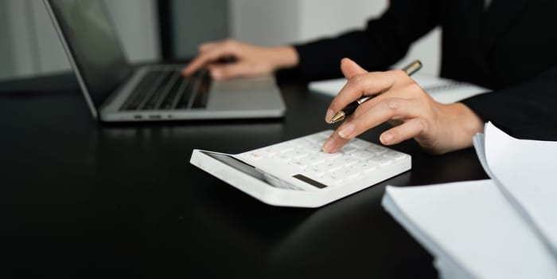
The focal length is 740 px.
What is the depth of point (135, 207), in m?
0.614
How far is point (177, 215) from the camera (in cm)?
59.9
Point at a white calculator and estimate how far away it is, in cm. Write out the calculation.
Position in the image: (305, 170)
Edge pixels: (192, 163), (410, 167)
Apparent span = √((410 - 192)² + (167 - 163)²) = 218 px
Real span ≈ 18.7 cm
Distance = focal length × real span / apparent span = 740 × 18.7 / 218 = 63.5 cm
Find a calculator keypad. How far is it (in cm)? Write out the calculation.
Position in the image: (329, 163)
Edge pixels: (247, 153), (406, 156)
Apparent span = √((406 - 247)² + (156 - 153)²) = 159 px
Real span ≈ 14.2 cm
Distance = focal length × real span / apparent span = 740 × 14.2 / 159 = 66.1 cm
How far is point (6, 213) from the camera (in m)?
0.610
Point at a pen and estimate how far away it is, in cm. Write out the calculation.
Position in the image: (364, 99)
Edge pixels: (329, 123), (421, 62)
Apparent span = √((421 - 329)² + (123 - 62)²) = 110 px
Real span ≈ 10.6 cm
Distance = focal length × real span / apparent span = 740 × 10.6 / 110 = 71.3 cm
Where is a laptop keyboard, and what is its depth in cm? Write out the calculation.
Position in the image: (169, 91)
Edge pixels: (126, 100), (209, 85)
Apparent span = √((209 - 126)² + (100 - 85)²) = 84 px
Real span ≈ 11.0 cm
Distance = focal length × real span / apparent span = 740 × 11.0 / 84 = 96.9 cm
